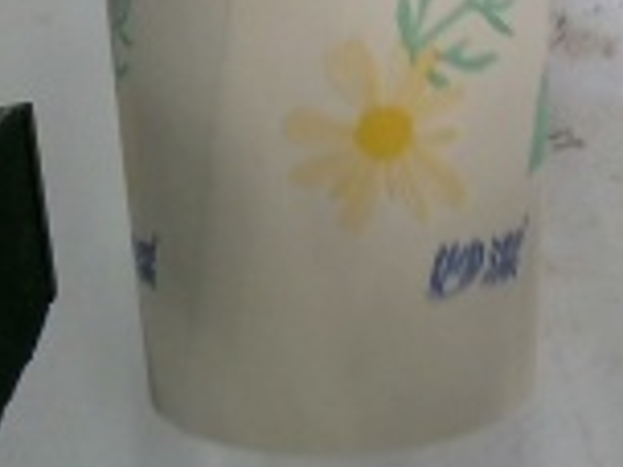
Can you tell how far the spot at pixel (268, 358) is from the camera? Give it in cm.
9.1 cm

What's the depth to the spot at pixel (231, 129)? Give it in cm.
8.5 cm

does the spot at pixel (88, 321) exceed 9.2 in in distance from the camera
no

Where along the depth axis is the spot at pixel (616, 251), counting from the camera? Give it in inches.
8.1 in

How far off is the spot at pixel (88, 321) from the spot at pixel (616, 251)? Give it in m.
0.119 m

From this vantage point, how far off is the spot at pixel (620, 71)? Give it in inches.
8.9 in

